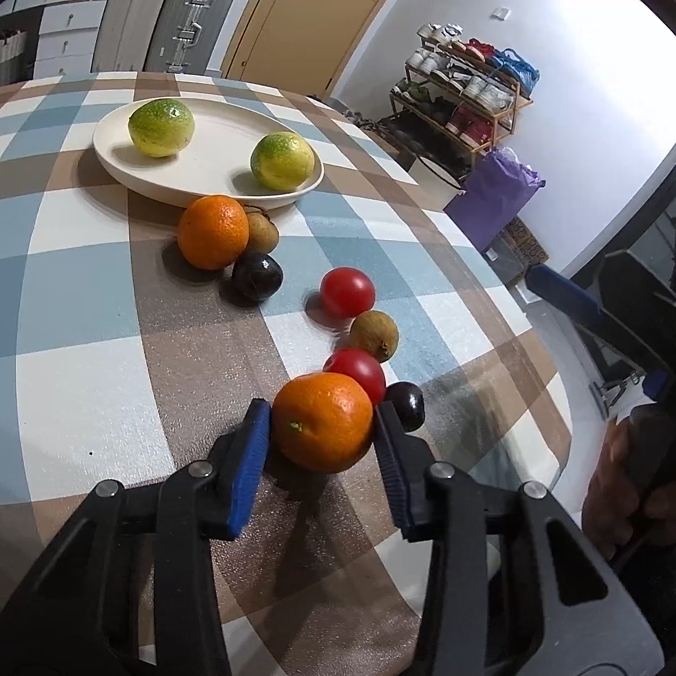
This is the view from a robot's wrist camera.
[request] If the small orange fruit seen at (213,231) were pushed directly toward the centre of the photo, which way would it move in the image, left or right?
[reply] right
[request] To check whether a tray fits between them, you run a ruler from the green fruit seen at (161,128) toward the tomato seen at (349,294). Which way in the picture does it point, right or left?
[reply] right
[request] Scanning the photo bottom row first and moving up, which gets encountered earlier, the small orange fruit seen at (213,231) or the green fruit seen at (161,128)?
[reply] the small orange fruit
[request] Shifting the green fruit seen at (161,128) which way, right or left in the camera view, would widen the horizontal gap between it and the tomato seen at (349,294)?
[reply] left
